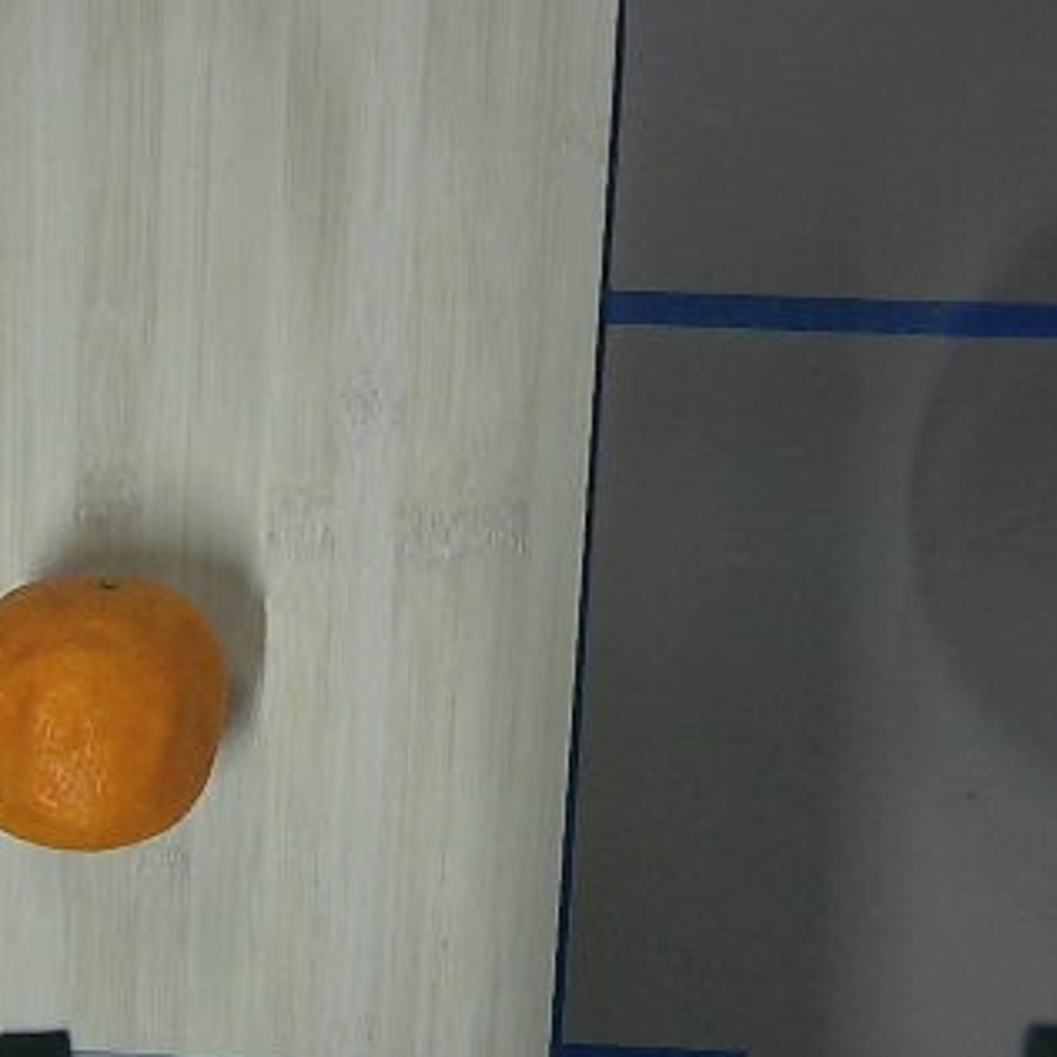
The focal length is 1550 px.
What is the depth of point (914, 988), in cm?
48.9
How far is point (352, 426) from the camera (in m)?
0.458
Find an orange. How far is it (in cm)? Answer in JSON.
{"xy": [88, 687], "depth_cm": 40.2}
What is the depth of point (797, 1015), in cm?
49.1
